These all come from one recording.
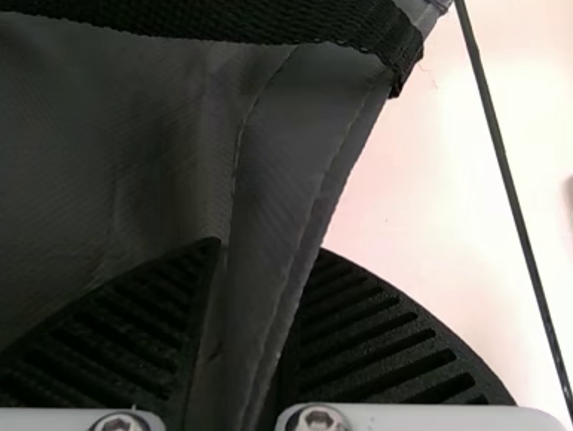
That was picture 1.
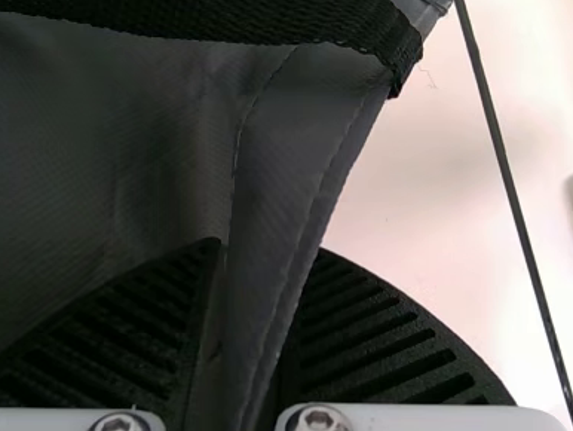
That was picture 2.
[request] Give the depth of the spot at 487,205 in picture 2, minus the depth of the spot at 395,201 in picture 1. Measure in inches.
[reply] 3.0 inches
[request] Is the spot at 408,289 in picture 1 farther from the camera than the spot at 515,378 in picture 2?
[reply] nope
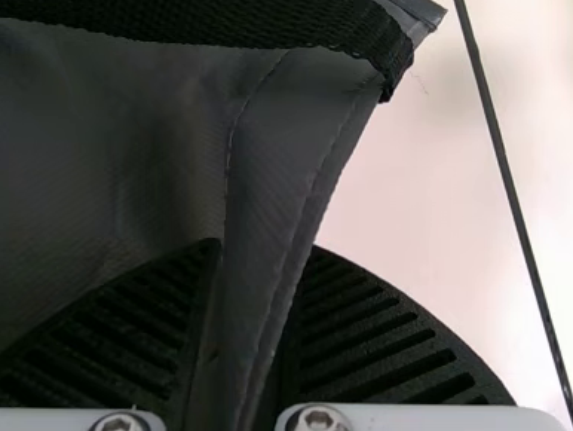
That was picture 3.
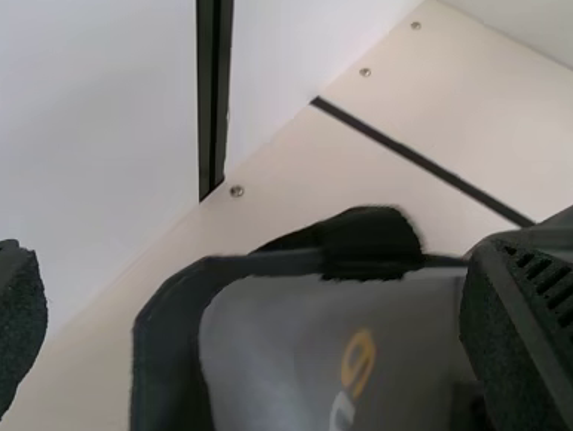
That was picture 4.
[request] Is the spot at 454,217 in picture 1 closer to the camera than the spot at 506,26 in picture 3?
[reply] yep
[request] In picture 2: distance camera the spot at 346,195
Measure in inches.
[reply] 16.8 inches
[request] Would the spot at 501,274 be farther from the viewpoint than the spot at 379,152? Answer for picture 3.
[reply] yep
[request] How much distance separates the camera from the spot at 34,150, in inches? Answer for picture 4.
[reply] 13.4 inches
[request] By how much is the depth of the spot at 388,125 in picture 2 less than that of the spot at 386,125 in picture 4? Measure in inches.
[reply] 7.5 inches
